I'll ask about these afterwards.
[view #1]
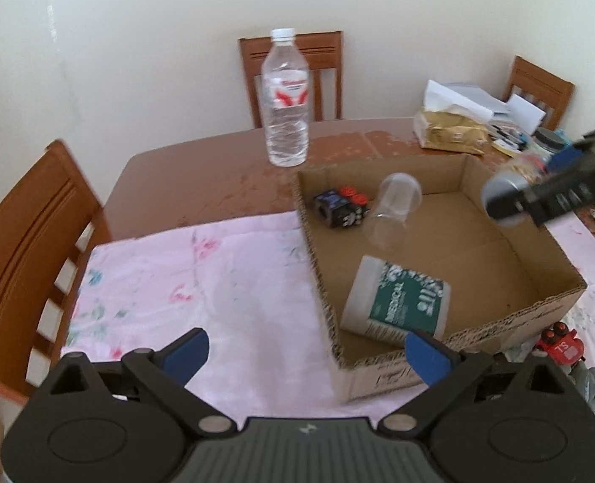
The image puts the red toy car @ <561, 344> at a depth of 20 cm.
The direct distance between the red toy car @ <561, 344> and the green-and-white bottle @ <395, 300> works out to 18 cm.
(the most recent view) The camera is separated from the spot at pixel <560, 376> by 6 cm.
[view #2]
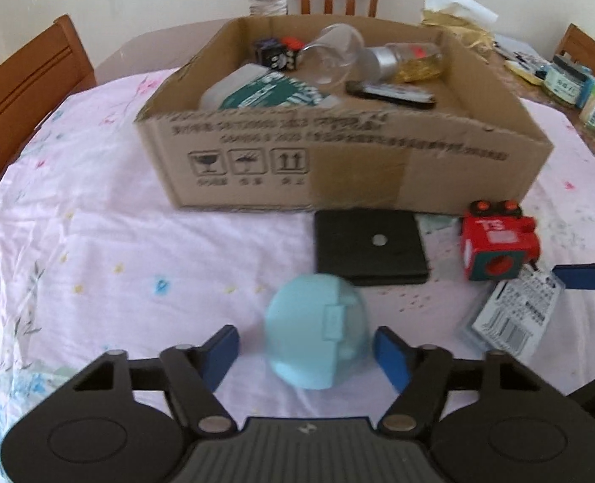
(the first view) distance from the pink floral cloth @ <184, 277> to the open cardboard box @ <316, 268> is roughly 17 cm
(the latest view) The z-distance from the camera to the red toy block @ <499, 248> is 15 cm.
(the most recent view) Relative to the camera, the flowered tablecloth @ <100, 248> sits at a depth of 19 cm.
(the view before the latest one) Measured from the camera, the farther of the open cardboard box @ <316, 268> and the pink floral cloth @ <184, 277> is the pink floral cloth.
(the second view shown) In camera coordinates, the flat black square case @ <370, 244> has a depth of 18 cm.
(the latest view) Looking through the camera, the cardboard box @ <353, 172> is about 18 cm away.
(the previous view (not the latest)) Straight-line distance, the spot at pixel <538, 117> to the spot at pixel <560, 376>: 147 cm.
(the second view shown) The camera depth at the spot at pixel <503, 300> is 16 cm.
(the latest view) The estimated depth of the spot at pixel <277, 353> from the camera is 13 cm.
